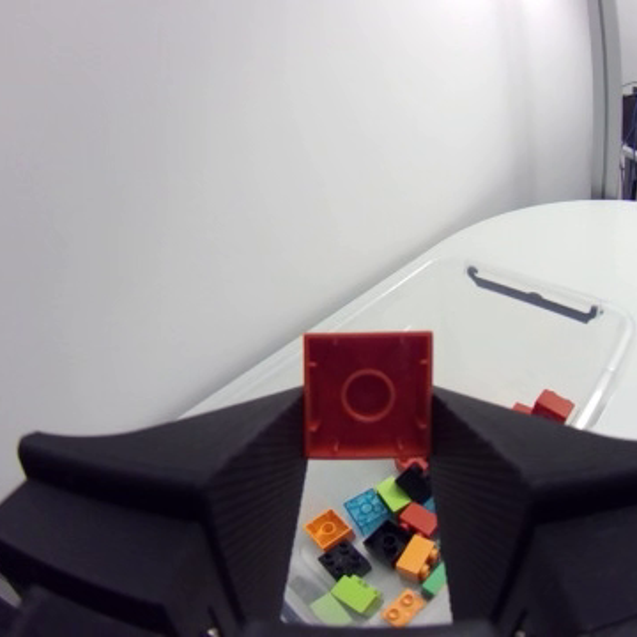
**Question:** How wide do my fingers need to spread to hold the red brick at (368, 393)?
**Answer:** 3.1cm

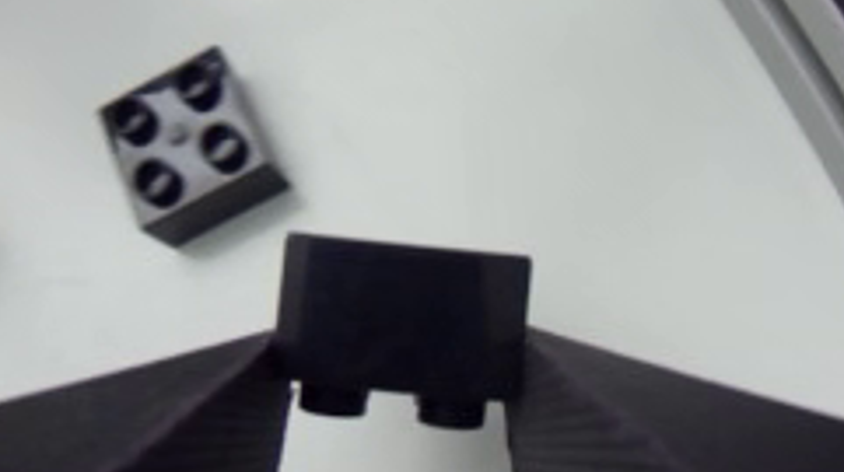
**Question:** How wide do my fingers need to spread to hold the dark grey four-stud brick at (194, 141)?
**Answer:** 3.2cm

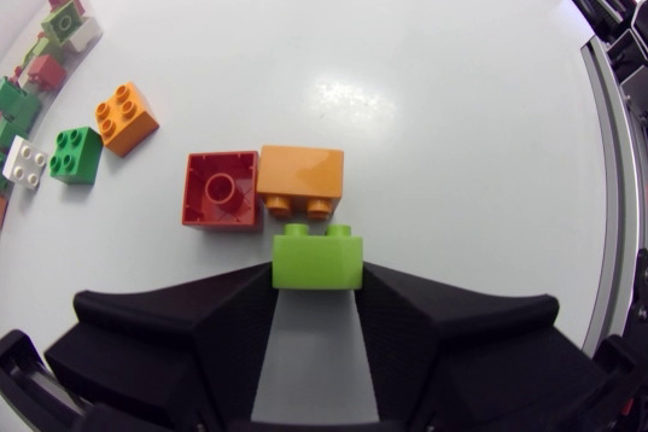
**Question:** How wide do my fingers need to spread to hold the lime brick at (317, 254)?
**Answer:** 1.9cm

